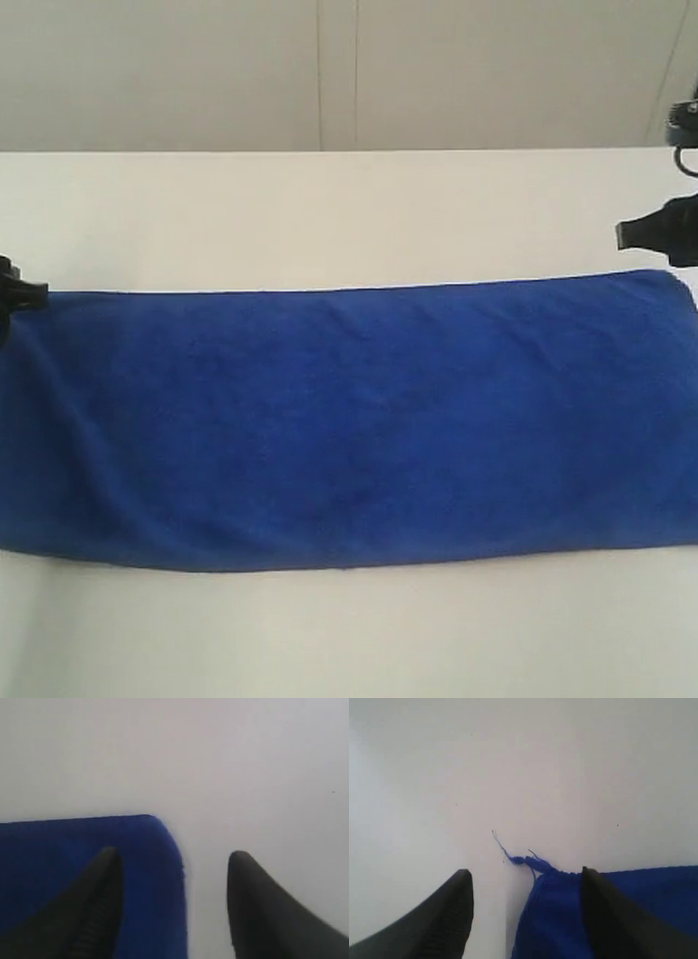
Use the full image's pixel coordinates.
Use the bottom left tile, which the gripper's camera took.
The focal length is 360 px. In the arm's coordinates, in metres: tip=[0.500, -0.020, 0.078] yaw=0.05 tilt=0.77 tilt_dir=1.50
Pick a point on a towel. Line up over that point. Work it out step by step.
Towel: at (29, 855)
Where the gripper would land: (155, 897)
Offset right in the image: about -0.063 m
Offset up in the image: about 0.018 m
Image right, in the arm's axes = (cos(yaw), sin(yaw)) = (cos(0.05), sin(0.05)) = (0.999, 0.050)
Image up, in the arm's axes = (-sin(yaw), cos(yaw)) = (-0.050, 0.999)
Move = offset right * image right + offset up * image up = -0.063 * (0.999, 0.050) + 0.018 * (-0.050, 0.999) = (-0.064, 0.015) m
Goal = tip + move = (0.500, -0.020) + (-0.064, 0.015) = (0.436, -0.005) m
Length of the move = sqrt((-0.064)^2 + 0.015^2) = 0.066 m
Lined up before moving (within 0.02 m)? 0.066 >= 0.02, so no
